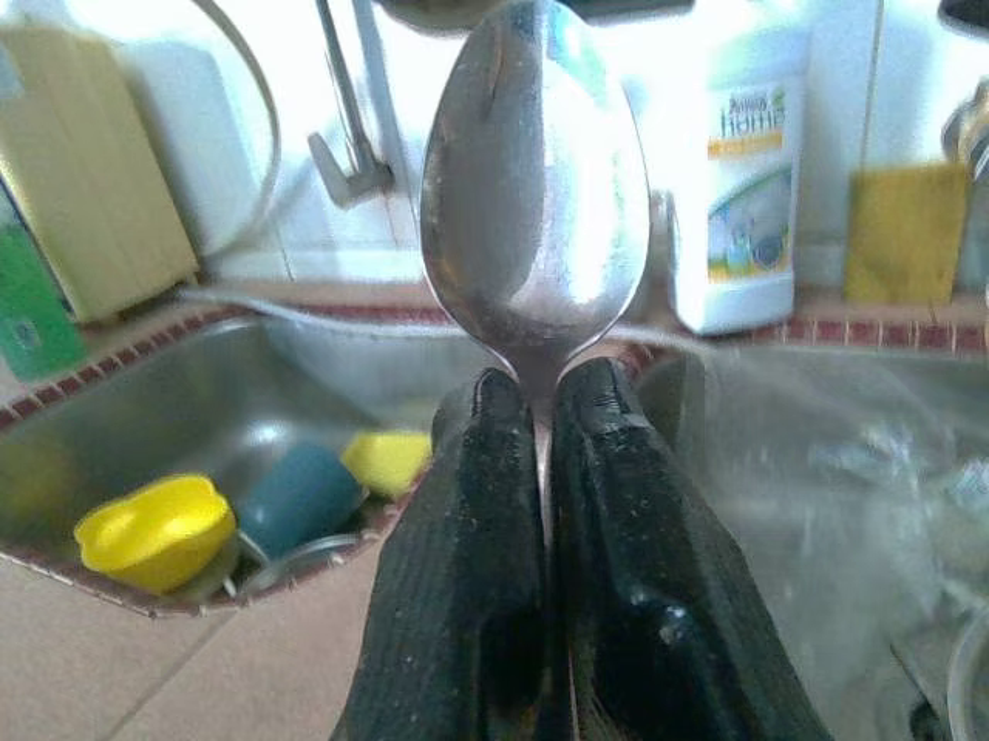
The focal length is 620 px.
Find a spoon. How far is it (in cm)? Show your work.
Position in the image: (533, 176)
Edges: (421, 205), (648, 205)
Apparent span = 648 - 421 = 227 px
Physical span ≈ 4.2 cm
Depth = focal length · physical span / apparent span = 620 · 4.2 / 227 = 11.5 cm
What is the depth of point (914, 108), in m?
0.404
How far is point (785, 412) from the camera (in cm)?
39.8
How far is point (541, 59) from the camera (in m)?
0.113
